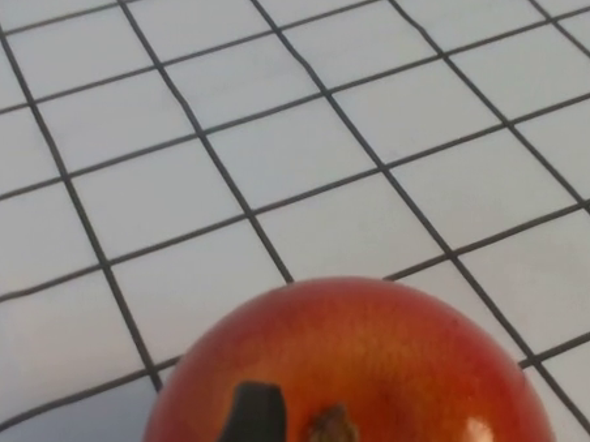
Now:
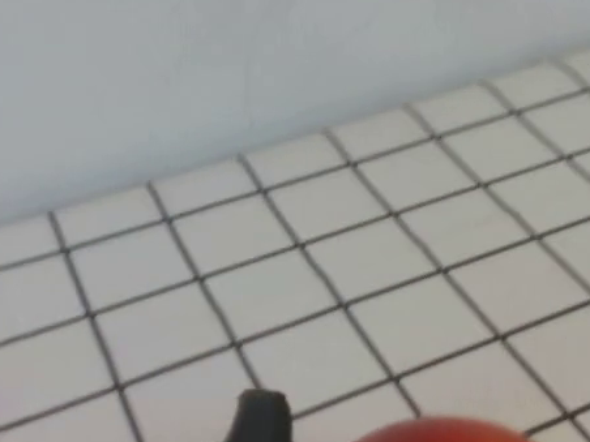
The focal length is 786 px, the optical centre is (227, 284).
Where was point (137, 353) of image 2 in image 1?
[87, 144]
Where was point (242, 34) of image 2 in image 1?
out of view
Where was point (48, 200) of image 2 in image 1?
out of view
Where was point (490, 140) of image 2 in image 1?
out of view
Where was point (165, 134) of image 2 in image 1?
out of view
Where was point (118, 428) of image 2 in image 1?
[64, 218]
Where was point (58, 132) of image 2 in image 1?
out of view
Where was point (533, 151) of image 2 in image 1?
out of view
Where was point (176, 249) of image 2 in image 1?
[131, 35]
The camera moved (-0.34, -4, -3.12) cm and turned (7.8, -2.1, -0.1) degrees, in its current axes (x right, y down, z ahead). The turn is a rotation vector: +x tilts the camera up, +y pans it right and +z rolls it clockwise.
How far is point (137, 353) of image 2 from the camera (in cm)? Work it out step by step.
Match in image 1: (87, 144)
Lens distortion: small
Without the rotation = (87, 144) rotated by (-7.8, 2.1, 0.1) degrees = (119, 253)
Shift in y = 253 - 353 = -100 px
Pixels from centre = 253 - 284 = -31 px
Depth = (focal length · move down - pixels from centre · move ahead) / shift = (786 · (-4) - (-31) · (-3.12)) / (-100) = (-3144 - 96.72) / (-100) = -3240.72 / (-100) = 32.4 cm
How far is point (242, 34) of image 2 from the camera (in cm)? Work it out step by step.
Match in image 1: out of view, so can't triangulate
Depth ≈ 36.1 cm
